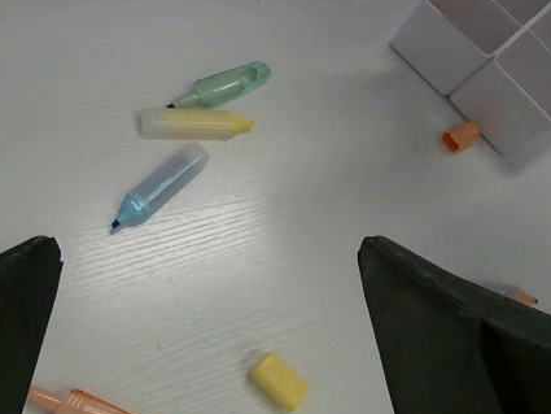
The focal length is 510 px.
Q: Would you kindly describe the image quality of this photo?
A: The photo looks a little soft and grainy, with fairly muted colours.
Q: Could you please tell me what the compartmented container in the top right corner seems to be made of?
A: It seems to be made of plastic.
Q: Which way is the yellow cap @ 278,380 from the fingertips, left or right, and how far?
A: right 4.2 cm
Q: How far does the hand need to go straight ahead to be even with the yellow cap @ 278,380?
A: 4.0 cm
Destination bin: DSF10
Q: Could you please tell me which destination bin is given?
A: The destination bin given is DSF10.
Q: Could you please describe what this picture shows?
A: Several uncapped markers and a couple of loose caps are scattered on a pale tabletop near a light-coloured compartmented container, with two dark gripper fingers at the edges of the view.
